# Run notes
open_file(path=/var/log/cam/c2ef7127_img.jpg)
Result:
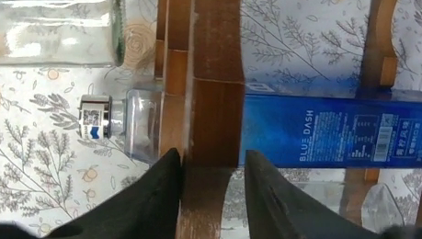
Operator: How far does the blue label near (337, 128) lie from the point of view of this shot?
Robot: Approx. 31.4 cm.
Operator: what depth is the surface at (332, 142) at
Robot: Approx. 31.6 cm.
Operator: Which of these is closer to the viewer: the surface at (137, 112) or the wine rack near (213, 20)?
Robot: The wine rack near (213, 20).
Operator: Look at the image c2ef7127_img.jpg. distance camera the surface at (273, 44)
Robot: Approx. 38.2 cm.
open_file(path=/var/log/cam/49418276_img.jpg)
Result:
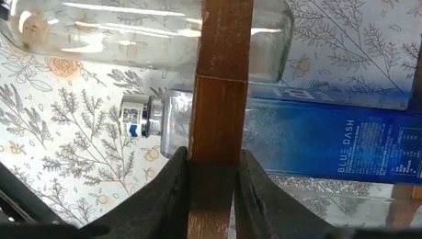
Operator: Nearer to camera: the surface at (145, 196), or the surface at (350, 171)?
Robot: The surface at (145, 196).
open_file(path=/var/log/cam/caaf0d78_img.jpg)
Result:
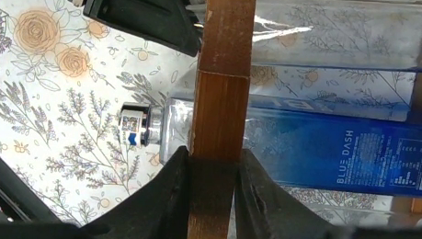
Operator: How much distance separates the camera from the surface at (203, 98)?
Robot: Approx. 12.4 cm.
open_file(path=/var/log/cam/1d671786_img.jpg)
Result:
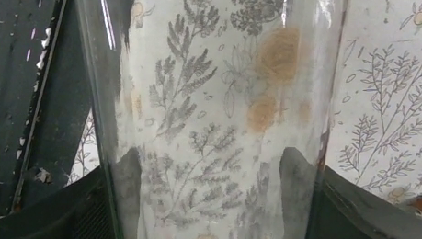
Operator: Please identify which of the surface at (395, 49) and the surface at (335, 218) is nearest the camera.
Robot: The surface at (335, 218).
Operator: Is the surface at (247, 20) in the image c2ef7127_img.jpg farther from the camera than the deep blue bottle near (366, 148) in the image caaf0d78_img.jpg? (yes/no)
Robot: Yes.
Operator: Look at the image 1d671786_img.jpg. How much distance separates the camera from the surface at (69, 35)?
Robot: Approx. 23.8 cm.
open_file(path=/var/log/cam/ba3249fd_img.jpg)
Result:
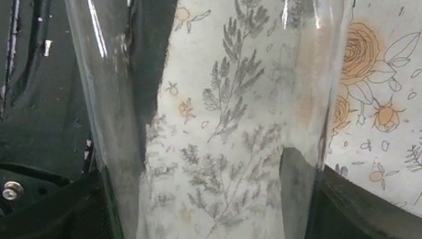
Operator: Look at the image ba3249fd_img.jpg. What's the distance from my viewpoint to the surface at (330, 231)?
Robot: Approx. 9.0 cm.
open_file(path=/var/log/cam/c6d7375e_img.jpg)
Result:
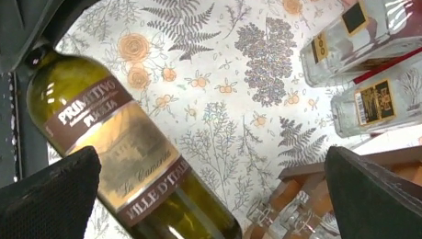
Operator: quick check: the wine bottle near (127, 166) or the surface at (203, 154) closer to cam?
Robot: The wine bottle near (127, 166).
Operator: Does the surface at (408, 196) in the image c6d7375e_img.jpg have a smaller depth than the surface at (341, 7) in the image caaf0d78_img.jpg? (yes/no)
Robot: Yes.
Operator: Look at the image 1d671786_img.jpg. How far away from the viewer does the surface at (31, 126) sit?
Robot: Approx. 26.1 cm.
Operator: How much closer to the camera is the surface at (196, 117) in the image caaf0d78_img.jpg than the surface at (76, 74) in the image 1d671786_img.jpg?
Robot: 12.4 cm.
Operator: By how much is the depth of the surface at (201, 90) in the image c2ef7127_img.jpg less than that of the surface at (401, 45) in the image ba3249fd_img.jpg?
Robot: 12.3 cm.
